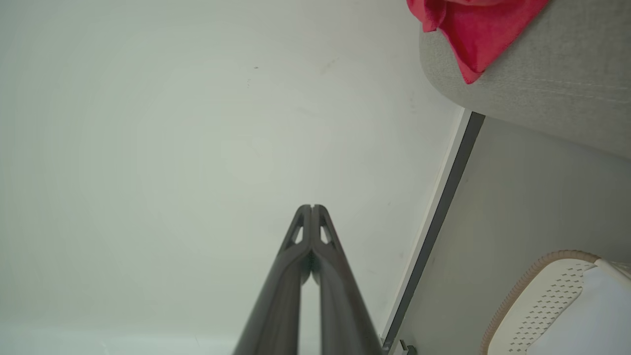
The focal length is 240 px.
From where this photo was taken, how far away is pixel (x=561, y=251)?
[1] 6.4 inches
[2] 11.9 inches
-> 2
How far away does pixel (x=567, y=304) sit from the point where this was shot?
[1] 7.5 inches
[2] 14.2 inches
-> 2
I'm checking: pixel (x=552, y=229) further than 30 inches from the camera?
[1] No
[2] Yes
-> 1
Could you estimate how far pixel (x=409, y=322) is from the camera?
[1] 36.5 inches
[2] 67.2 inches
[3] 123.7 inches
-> 1
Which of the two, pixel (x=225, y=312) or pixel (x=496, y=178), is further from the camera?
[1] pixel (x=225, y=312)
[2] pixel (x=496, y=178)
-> 1
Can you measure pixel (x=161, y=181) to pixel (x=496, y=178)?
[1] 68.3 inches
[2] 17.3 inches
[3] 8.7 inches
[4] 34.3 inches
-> 4
